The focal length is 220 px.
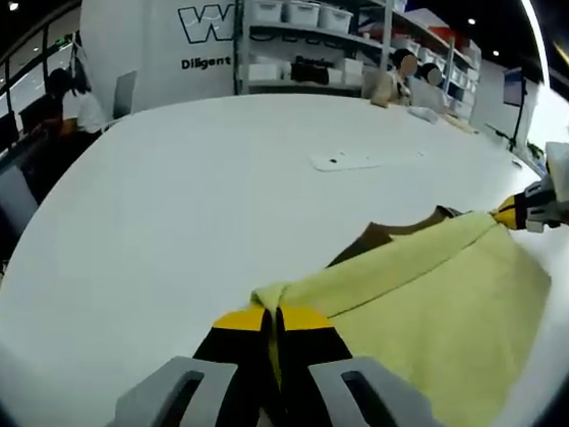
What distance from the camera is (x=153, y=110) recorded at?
1.939ft

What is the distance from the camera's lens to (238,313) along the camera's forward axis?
0.10 m

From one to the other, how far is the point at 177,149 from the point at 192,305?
0.27m

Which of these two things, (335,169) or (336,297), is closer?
(336,297)

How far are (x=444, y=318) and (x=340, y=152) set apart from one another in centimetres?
27.1

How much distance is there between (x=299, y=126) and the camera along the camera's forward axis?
1.334 feet

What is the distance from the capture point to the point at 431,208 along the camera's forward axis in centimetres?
22.1

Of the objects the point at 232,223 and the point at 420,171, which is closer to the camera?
the point at 232,223

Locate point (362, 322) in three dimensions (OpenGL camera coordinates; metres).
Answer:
(0.048, -0.066, -0.114)

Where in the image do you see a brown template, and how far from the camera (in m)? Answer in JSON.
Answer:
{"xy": [378, 238], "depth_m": 0.170}

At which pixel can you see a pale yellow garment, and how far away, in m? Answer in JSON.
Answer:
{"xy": [434, 305], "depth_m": 0.118}

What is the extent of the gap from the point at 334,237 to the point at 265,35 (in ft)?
8.35

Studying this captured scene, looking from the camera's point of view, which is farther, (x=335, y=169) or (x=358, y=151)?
(x=358, y=151)

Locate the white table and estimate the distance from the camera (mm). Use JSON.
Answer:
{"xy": [200, 202], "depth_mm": 207}

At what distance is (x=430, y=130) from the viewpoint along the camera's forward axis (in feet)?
1.87

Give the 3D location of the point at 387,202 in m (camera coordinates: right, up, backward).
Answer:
(0.116, 0.012, -0.224)

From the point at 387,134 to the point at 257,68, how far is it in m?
1.55

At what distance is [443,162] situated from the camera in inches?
13.84

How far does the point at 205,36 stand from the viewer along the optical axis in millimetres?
1568

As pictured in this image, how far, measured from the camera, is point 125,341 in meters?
0.09
